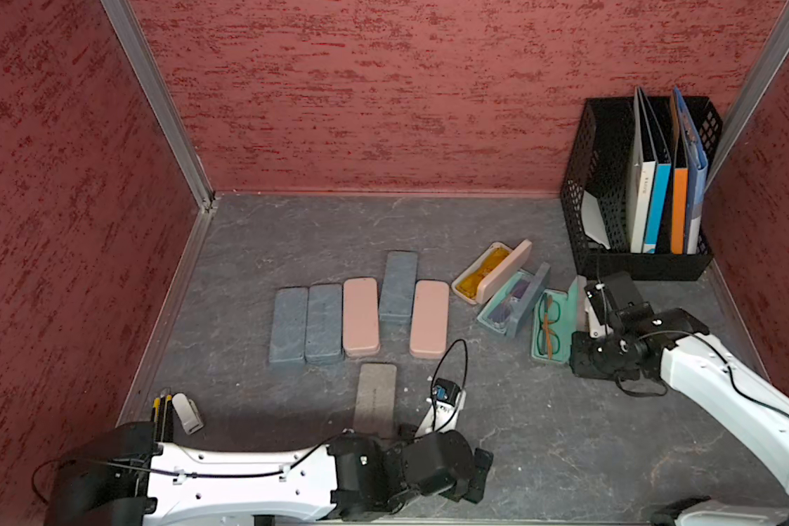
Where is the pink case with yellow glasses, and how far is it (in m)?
(492, 269), 0.993 m
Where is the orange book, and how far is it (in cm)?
(679, 181), 89.3 cm
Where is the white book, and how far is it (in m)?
(641, 182), 0.897 m
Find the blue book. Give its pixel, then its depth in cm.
(698, 172), 85.9 cm
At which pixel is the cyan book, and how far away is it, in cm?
(657, 221), 96.4 cm
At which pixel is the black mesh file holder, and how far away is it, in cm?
(594, 196), 121.5 cm
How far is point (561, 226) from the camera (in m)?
1.183
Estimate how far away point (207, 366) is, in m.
0.953
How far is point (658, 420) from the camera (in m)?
0.893
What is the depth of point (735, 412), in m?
0.505
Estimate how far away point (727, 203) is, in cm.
114.5
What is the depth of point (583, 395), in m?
0.921
